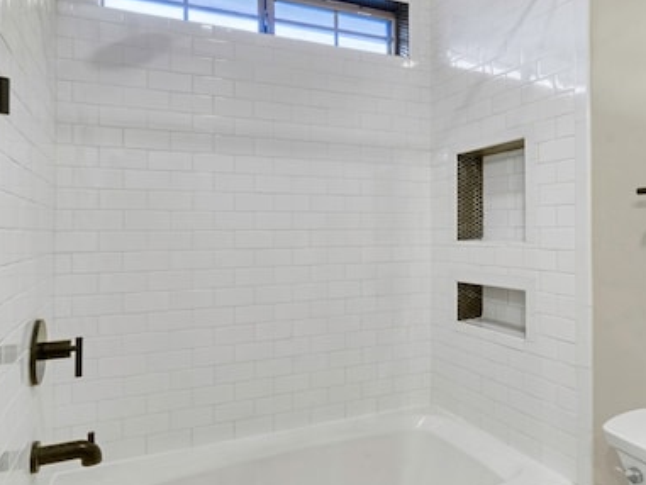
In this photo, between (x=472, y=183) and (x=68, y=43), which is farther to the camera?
(x=472, y=183)

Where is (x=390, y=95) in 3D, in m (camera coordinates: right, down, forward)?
(0.36, -0.77, 2.50)

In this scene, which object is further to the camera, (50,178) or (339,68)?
(339,68)

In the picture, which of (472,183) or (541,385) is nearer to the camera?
(541,385)

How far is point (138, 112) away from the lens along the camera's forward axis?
210cm

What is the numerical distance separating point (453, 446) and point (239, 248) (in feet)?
4.33

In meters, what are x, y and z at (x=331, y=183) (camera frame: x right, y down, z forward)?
(0.05, -0.29, 2.40)

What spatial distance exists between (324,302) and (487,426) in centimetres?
94

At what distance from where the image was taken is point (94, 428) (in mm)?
2060

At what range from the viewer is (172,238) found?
2.15m

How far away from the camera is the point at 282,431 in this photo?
2322 mm

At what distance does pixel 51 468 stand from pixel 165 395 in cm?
46

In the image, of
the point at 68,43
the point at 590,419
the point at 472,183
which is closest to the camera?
the point at 590,419

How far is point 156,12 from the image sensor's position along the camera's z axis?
7.37 feet

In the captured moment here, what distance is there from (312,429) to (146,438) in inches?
28.9

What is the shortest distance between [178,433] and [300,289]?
82 centimetres

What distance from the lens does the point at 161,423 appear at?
2.15 meters

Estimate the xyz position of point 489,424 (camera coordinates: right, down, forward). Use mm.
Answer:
(755, 820, 2144)

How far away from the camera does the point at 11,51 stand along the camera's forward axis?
3.71 ft

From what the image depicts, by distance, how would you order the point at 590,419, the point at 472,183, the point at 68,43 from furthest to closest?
1. the point at 472,183
2. the point at 68,43
3. the point at 590,419

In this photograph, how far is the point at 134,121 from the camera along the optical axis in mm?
2093

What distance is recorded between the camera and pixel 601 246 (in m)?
1.61

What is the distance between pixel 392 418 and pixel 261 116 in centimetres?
162
